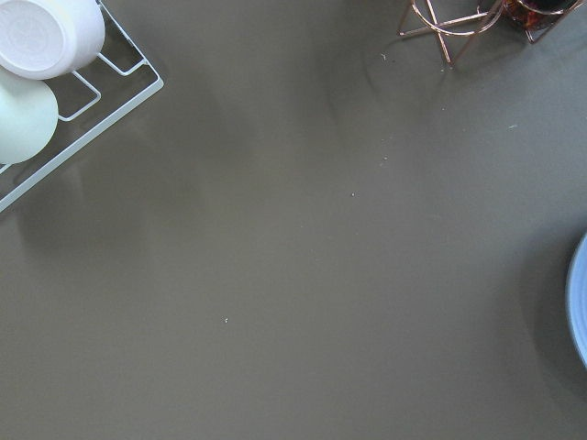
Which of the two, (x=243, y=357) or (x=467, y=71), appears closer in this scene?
(x=243, y=357)

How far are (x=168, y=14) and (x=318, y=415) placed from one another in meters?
0.43

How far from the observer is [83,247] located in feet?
1.36

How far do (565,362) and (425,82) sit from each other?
0.987 feet

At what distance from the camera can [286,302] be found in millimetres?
406

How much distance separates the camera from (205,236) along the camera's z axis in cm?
41.4

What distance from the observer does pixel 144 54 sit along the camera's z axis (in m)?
0.44

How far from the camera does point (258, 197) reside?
16.48 inches

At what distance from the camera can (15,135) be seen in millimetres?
318

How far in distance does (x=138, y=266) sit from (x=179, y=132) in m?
0.14

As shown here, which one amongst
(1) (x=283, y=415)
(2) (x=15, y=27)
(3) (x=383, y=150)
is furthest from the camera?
(3) (x=383, y=150)

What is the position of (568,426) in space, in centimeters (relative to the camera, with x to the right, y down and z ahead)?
(25.3, 18.8, 39.0)

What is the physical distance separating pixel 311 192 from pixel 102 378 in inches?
10.39

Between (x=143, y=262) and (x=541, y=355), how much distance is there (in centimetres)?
38.7

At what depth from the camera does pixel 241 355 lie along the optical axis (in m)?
0.40

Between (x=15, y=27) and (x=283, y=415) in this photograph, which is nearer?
(x=15, y=27)

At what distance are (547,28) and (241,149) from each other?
33.7 cm

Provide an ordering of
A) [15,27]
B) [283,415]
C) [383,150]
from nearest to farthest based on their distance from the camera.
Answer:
[15,27], [283,415], [383,150]

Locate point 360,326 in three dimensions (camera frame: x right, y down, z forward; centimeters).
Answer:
(6.3, 9.8, 40.3)

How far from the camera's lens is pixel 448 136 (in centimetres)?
42.5

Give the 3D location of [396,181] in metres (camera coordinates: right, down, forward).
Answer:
(0.101, -0.040, 0.419)

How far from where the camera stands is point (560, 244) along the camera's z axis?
16.16 inches
